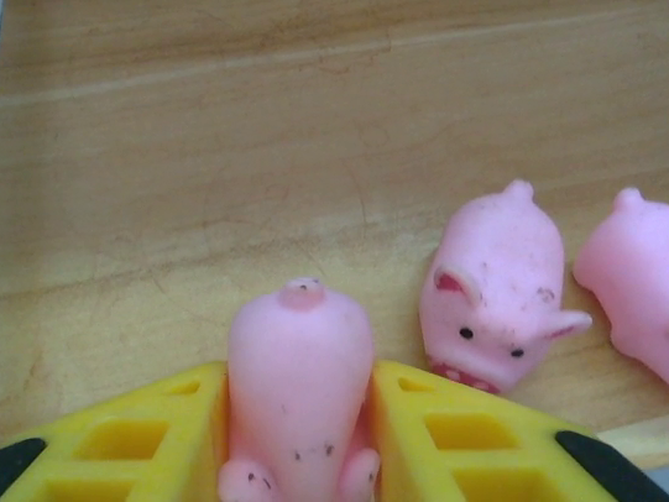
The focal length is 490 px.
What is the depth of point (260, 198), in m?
0.144
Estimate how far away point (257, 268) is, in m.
0.134
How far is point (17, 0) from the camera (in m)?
0.183
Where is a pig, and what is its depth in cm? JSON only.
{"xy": [299, 344], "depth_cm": 7.9}
